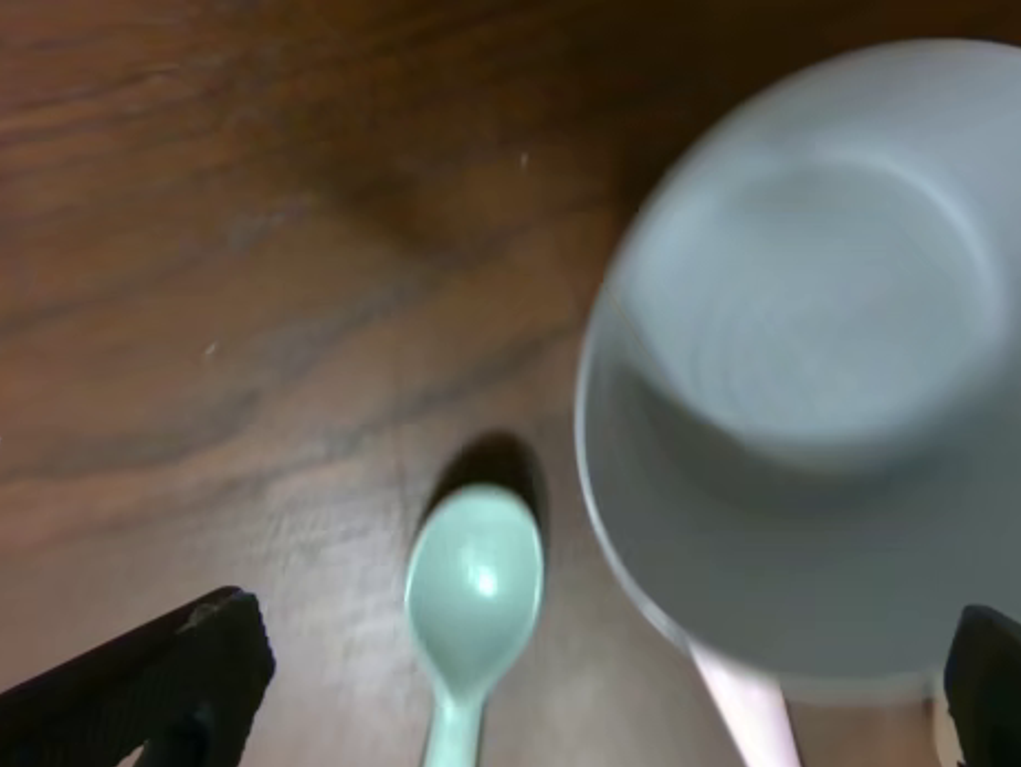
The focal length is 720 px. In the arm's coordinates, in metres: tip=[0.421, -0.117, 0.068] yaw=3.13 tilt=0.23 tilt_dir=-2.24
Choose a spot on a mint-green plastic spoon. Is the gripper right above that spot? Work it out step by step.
Mint-green plastic spoon: pixel (478, 555)
Going straight down, the gripper lands at: (550, 464)
Error right in the picture ≈ -0.018 m
Error up in the picture ≈ -0.019 m
Picture right, in the arm's axes = (cos(yaw), sin(yaw)) = (cos(3.13), sin(3.13)) = (-1.000, 0.012)
Picture up, in the arm's axes = (-sin(yaw), cos(yaw)) = (-0.012, -1.000)
Move = error right × picture right + error up × picture up = -0.018 × (-1.000, 0.012) + (-0.019) × (-0.012, -1.000) = (0.018, 0.019) m
Goal = tip + move = (0.421, -0.117) + (0.018, 0.019) = (0.439, -0.098) m
Length of the move = √(0.018² + 0.019²) = 0.026 m
Lined up (within 0.02 m)? 0.026 ≥ 0.02, so no
